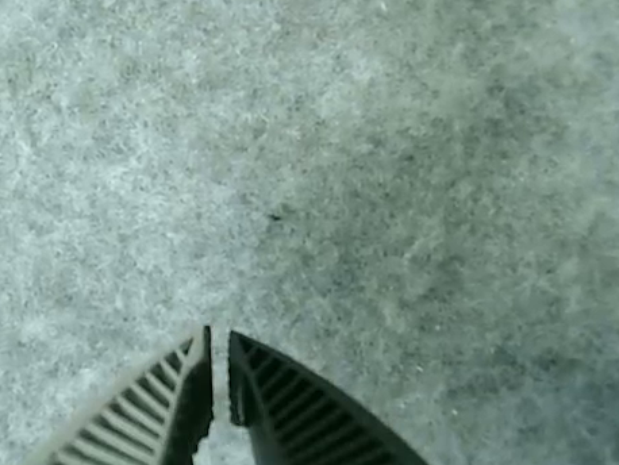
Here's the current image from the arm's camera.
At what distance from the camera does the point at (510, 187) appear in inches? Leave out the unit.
5.5
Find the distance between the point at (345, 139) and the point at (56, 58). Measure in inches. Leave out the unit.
3.2
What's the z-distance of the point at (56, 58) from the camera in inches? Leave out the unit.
6.3
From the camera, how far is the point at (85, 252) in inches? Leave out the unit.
6.1
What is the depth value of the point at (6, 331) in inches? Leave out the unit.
6.2
